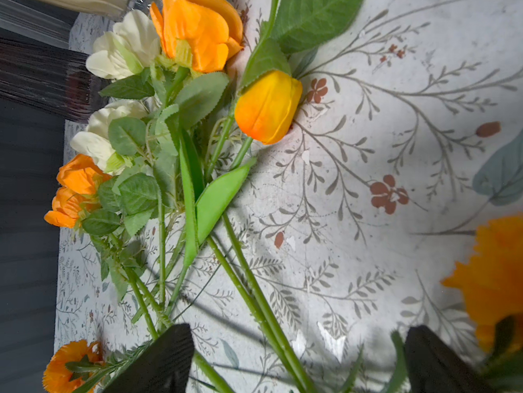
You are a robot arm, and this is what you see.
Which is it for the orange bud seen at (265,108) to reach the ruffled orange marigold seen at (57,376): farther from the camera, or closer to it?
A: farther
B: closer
A
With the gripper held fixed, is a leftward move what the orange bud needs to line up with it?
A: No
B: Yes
A
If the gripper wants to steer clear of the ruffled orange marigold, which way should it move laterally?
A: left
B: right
B
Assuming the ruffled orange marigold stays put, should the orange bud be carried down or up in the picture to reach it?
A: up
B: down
B
